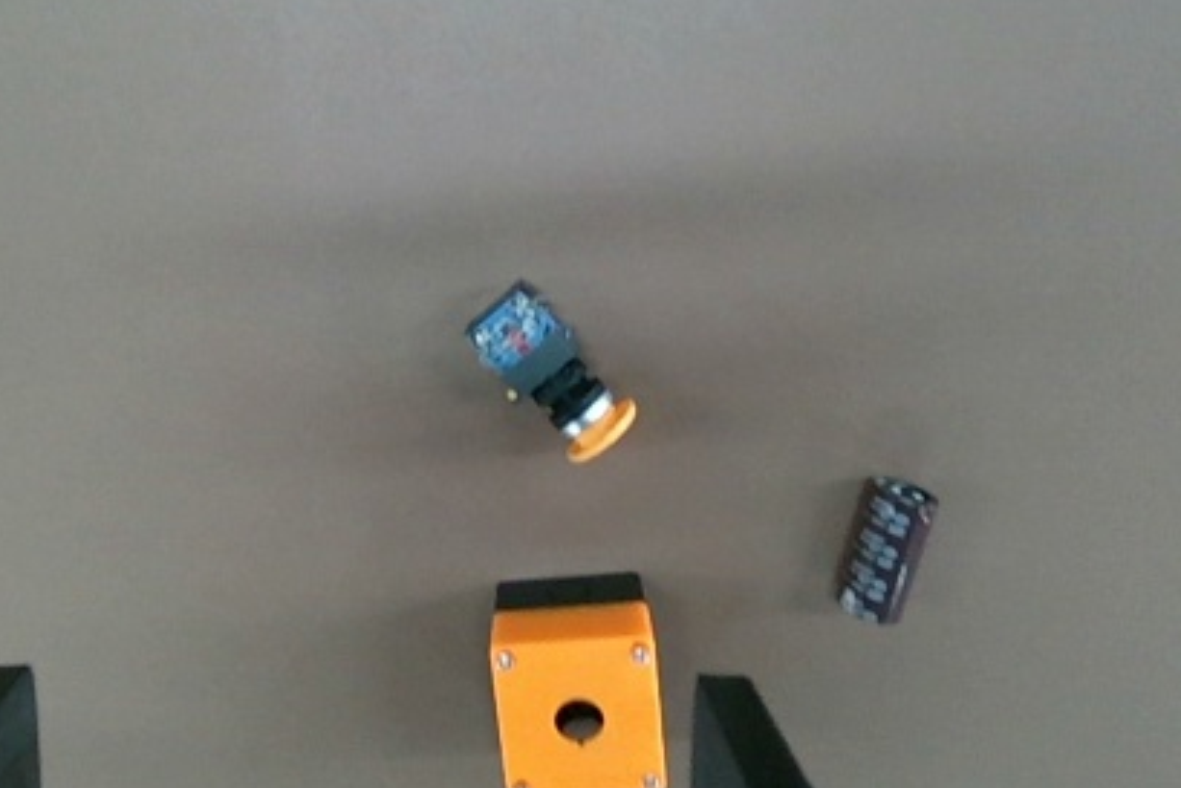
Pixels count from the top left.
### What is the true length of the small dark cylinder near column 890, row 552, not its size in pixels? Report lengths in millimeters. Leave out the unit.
65

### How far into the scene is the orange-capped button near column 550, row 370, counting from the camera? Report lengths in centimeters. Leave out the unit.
49.0

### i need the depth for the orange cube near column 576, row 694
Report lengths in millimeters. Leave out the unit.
487

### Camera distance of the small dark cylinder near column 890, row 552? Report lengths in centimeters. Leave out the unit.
49.8

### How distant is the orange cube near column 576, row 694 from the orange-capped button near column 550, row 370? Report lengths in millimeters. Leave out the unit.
142

